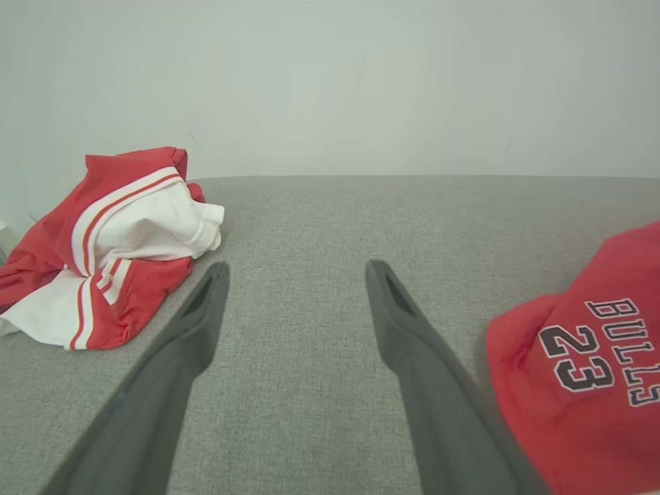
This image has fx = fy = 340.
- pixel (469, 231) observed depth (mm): 327
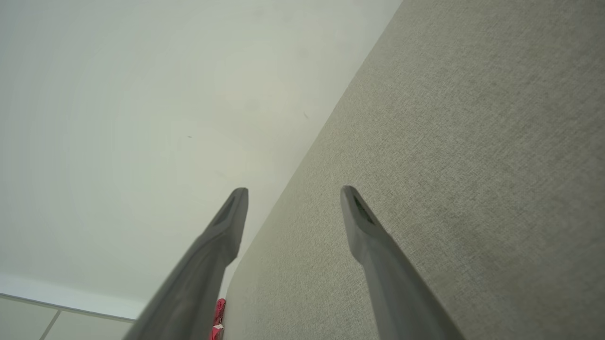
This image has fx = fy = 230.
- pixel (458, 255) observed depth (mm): 141
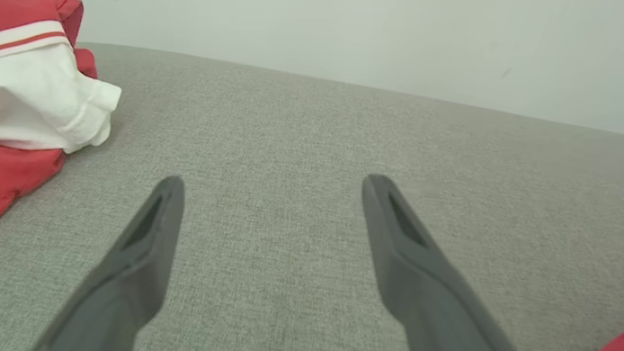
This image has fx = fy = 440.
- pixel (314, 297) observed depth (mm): 222
